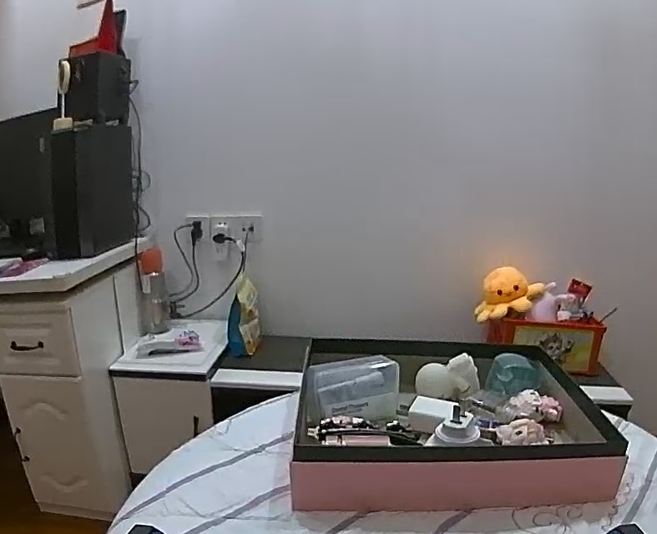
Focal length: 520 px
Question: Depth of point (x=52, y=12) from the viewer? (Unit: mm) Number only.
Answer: 1515

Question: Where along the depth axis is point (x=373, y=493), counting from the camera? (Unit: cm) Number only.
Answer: 36.4

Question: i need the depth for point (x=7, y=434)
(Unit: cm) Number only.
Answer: 171.7

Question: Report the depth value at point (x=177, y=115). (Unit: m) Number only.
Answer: 1.562

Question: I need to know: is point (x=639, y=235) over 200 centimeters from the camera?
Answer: no

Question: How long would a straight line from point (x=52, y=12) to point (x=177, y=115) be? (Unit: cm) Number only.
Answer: 70.8

